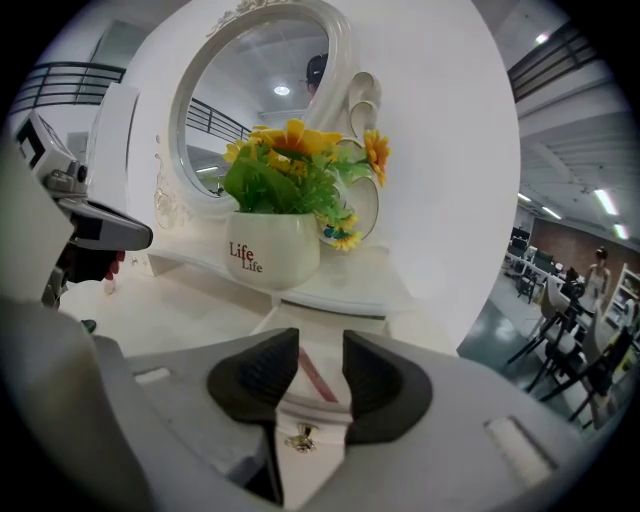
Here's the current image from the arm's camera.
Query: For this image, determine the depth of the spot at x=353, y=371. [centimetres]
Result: 8.7 centimetres.
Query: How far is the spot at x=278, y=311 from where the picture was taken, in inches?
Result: Approximately 6.9 inches.
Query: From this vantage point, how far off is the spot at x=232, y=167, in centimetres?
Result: Close to 11.3 centimetres.
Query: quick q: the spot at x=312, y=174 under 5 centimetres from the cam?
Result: no
